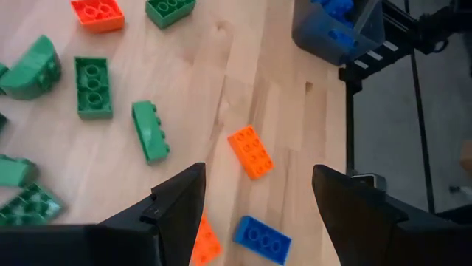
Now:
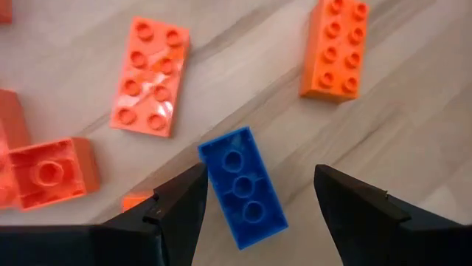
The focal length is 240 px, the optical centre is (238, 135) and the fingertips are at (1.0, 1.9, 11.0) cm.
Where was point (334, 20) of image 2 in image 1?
[243, 143]
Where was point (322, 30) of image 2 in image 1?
[242, 150]
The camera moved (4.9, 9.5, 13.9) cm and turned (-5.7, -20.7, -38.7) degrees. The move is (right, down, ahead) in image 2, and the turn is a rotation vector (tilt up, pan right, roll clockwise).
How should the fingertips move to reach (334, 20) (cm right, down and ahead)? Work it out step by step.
Same point in image 1: (243, 143)
Lens distortion: small
Corrected for the turn = (243, 143) rotated by (5.7, 20.7, 38.7) degrees = (329, 152)
Parallax in y = 152 - 20 = 132 px
Pixels from centre = 152 - 135 = 17 px
Depth = (focal length * move down - pixels from centre * move ahead) / parallax = (240 * 9.5 - 17 * 13.9) / 132 = (2280 - 236.3) / 132 = 2043.7 / 132 = 15.5 cm
Right of the camera = (x - centre x) * depth / focal length = (334 - 238) * 15.5 / 240 = 6.2 cm
Down from the camera = (y - centre y) * depth / focal length = (20 - 135) * 15.5 / 240 = -7.4 cm
From the fingertips = (right, down, depth) - fingertips = (6.2, -7.4, 15.5) - (1.0, 1.9, 11.0) = (5.2, -9.3, 4.5) cm
If I closed now, would that point be between the fingertips? no
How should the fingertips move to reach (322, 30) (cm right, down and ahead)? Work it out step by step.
Same point in image 1: (242, 150)
Lens distortion: small
Corrected for the turn = (242, 150) rotated by (5.7, 20.7, 38.7) degrees = (323, 157)
Parallax in y = 157 - 30 = 127 px
Pixels from centre = 157 - 135 = 22 px
Depth = (focal length * move down - pixels from centre * move ahead) / parallax = (240 * 9.5 - 22 * 13.9) / 127 = (2280 - 305.8) / 127 = 1974.2 / 127 = 15.5 cm
Right of the camera = (x - centre x) * depth / focal length = (322 - 238) * 15.5 / 240 = 5.4 cm
Down from the camera = (y - centre y) * depth / focal length = (30 - 135) * 15.5 / 240 = -6.8 cm
From the fingertips = (right, down, depth) - fingertips = (5.4, -6.8, 15.5) - (1.0, 1.9, 11.0) = (4.4, -8.7, 4.5) cm
If I closed now, would that point be between the fingertips? no
